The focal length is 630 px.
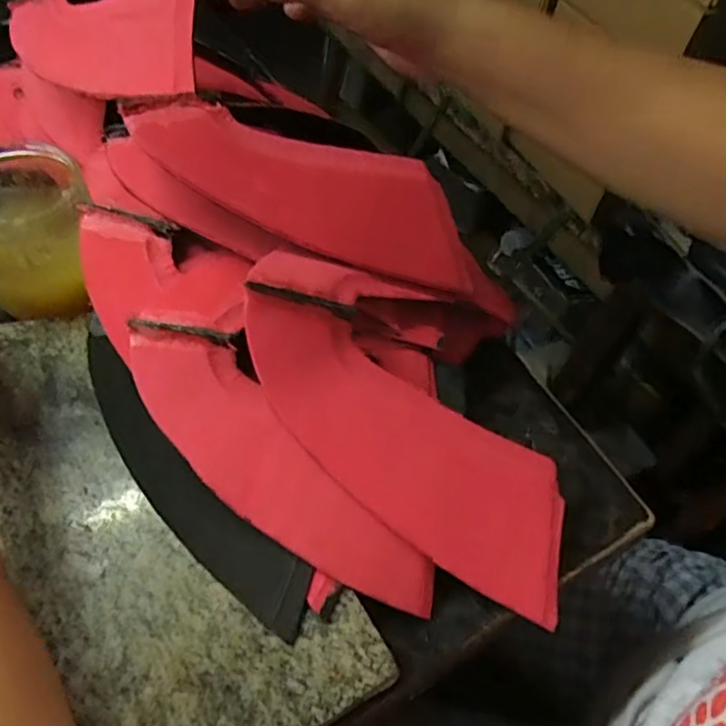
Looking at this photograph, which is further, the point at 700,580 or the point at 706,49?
the point at 706,49

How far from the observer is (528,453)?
309mm

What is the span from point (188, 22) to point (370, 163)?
0.113m

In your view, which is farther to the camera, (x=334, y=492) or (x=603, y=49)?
(x=603, y=49)

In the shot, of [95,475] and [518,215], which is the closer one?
[95,475]

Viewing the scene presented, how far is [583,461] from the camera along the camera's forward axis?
350mm

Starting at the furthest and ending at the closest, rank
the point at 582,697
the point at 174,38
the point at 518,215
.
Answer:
the point at 518,215 > the point at 582,697 > the point at 174,38

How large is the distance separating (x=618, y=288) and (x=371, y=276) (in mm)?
478

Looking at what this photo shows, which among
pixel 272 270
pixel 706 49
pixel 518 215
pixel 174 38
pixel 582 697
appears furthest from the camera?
pixel 518 215

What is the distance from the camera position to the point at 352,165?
318mm

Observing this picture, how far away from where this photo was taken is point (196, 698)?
0.828 ft

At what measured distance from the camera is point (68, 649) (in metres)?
0.258

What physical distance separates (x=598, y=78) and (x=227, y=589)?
1.012 feet

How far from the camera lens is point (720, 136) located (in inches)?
12.71

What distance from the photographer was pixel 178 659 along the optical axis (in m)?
0.260

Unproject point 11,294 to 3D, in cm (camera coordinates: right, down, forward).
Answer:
(-20.0, -3.9, 35.0)

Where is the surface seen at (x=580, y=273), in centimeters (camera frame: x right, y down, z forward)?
(32.4, -13.3, 94.1)

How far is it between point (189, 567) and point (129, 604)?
2.8 cm

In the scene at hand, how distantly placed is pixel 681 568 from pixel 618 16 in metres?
0.626

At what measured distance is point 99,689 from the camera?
25.1 centimetres

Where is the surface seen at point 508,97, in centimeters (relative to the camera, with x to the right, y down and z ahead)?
(7.7, -14.2, 33.5)

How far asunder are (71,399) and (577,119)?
308mm

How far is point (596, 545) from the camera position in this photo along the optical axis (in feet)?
1.061
